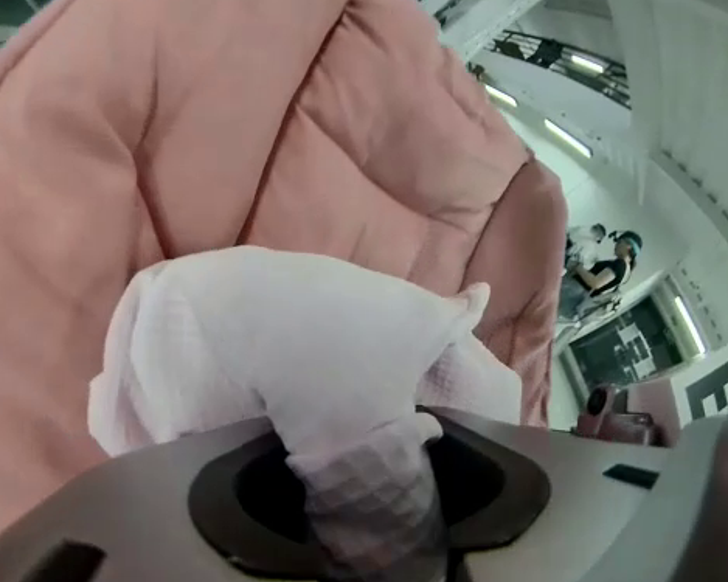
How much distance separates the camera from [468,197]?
0.298 metres

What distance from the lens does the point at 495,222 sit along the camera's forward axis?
0.349 metres

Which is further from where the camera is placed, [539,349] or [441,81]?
[539,349]

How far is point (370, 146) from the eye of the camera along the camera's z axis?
0.219 meters

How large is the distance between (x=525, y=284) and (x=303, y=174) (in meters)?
0.356

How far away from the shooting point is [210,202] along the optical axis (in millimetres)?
136

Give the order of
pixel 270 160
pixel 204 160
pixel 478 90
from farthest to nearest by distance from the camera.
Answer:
pixel 478 90, pixel 270 160, pixel 204 160

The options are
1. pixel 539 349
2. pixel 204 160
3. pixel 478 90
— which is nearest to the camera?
pixel 204 160

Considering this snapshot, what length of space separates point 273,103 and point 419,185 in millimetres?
185

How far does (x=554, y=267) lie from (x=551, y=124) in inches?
193.08

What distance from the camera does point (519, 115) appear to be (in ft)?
11.120

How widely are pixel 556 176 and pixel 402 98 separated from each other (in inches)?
14.96

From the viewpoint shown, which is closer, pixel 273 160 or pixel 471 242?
pixel 273 160

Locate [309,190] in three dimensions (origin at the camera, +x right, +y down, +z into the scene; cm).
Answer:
(-5.1, -9.5, 20.7)

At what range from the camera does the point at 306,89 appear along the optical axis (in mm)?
168

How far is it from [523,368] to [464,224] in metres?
0.242

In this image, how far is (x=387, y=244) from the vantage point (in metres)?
0.287

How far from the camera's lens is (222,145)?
0.123 metres

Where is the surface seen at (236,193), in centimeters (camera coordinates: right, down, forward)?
(-9.4, -7.2, 15.4)

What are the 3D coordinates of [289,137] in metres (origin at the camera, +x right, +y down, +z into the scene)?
(-0.066, -0.136, 0.181)

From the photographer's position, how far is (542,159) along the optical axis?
127.29 inches

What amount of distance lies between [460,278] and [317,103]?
30.2 centimetres
